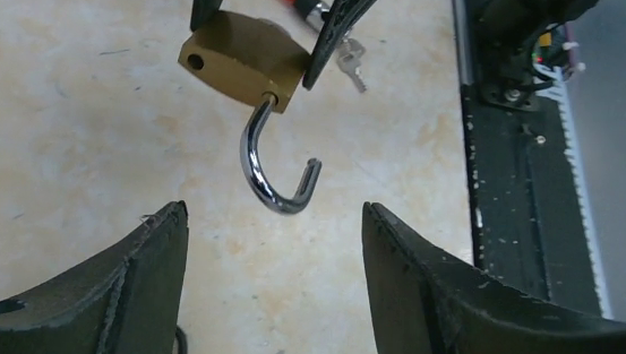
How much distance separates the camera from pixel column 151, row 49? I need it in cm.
40.3 cm.
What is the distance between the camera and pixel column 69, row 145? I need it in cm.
35.1 cm.
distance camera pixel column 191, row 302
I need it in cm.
34.3 cm.
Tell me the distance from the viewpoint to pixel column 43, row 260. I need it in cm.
31.8 cm.
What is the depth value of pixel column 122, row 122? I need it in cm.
37.2 cm.
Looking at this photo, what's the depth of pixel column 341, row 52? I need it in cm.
46.8 cm.
